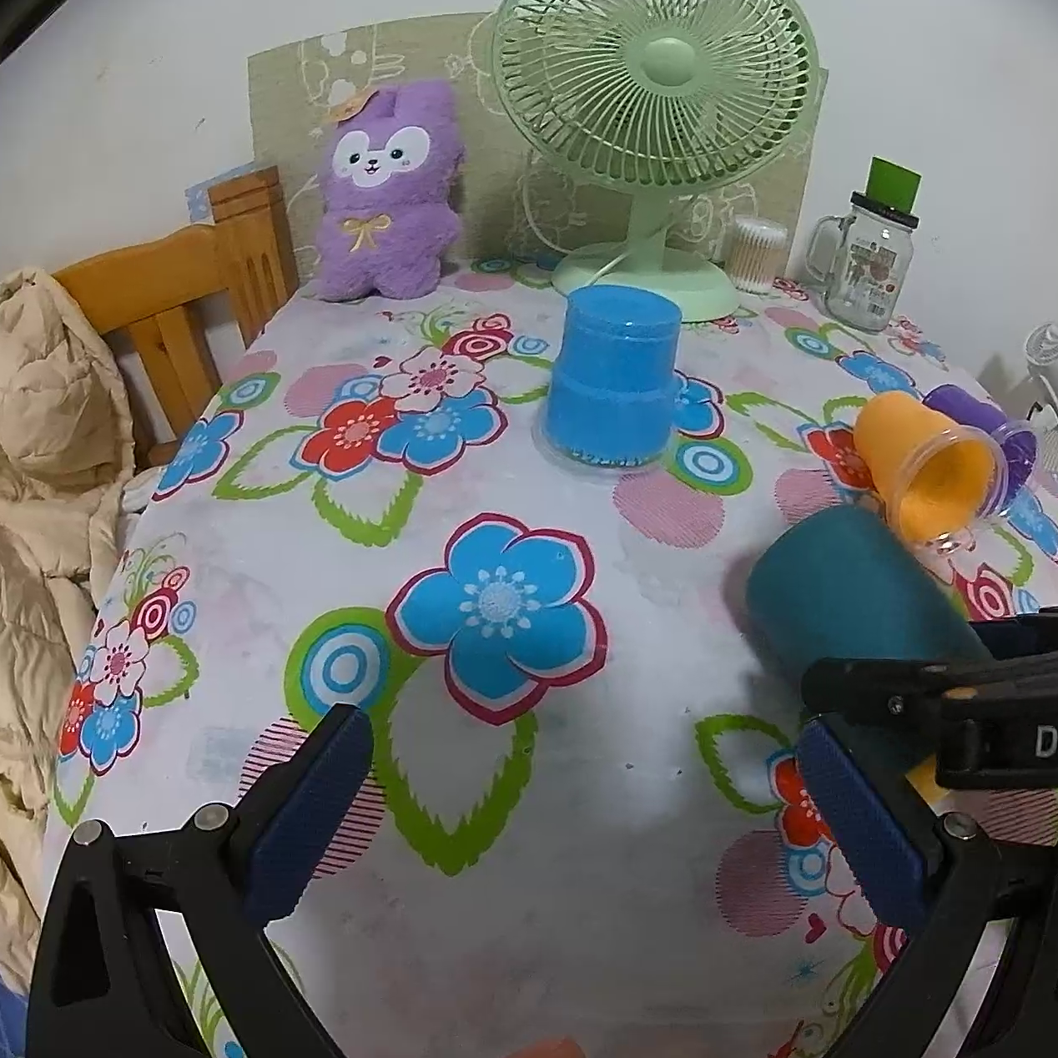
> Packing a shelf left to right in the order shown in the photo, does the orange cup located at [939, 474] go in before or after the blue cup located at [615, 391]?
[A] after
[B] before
[A] after
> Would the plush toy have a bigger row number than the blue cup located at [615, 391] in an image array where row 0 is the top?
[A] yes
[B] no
[B] no
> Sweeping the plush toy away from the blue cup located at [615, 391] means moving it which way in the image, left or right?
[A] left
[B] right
[A] left
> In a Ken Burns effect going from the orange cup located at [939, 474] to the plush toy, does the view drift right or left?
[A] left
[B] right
[A] left
